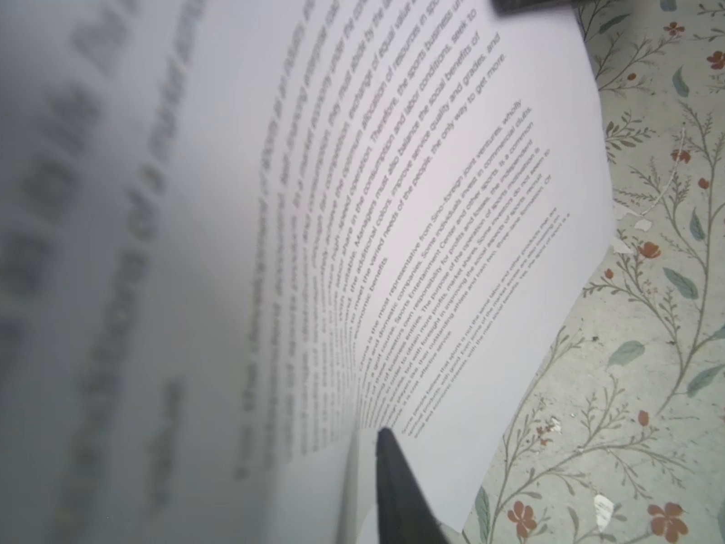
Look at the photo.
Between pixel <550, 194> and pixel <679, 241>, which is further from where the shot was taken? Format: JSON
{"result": "pixel <679, 241>"}
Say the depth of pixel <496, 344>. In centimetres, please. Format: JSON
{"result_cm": 18.9}
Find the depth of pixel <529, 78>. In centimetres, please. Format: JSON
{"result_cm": 13.3}
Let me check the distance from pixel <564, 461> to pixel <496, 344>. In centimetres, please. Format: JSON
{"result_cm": 7.9}
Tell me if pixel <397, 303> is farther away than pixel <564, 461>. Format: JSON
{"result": false}
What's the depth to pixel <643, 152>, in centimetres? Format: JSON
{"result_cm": 25.2}
